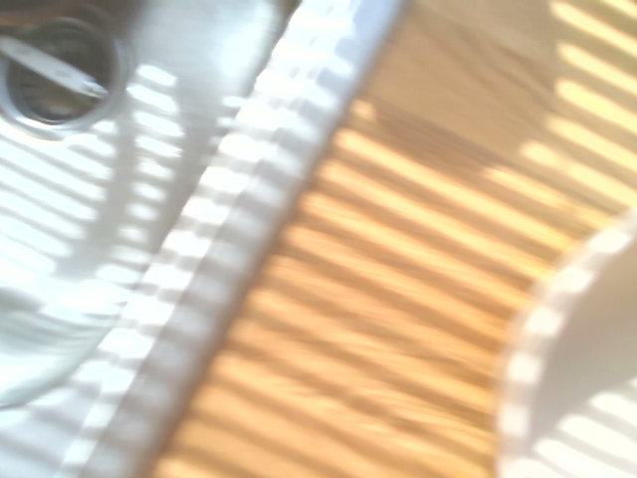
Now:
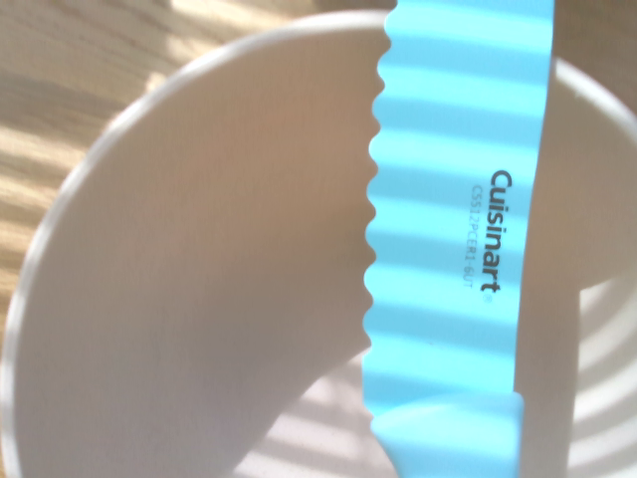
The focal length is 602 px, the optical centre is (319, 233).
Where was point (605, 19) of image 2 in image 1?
out of view
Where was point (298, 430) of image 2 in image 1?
[596, 434]
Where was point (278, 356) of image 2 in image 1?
[591, 374]
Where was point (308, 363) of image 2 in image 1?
[610, 384]
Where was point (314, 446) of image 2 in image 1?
[605, 448]
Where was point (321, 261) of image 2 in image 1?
out of view
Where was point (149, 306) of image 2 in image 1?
hidden
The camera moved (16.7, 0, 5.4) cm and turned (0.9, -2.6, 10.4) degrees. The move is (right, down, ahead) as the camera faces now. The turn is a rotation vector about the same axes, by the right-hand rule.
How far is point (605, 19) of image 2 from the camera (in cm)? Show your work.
Match in image 1: out of view, so can't triangulate
Estimated depth ≈ 23.9 cm
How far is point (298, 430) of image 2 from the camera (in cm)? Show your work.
Match in image 1: (596, 434)
Lens distortion: small
Without the rotation = (596, 434) rotated by (-0.9, 2.6, -10.4) degrees = (665, 392)
Shift in x = 665 - 298 = 367 px
Pixels from centre = 665 - 319 = 346 px
Depth = (focal length * move right - pixels from centre * move ahead) / shift = (602 * 16.7 - 346 * 5.4) / 367 = (10053.4 - 1868.4) / 367 = 8185 / 367 = 22.3 cm
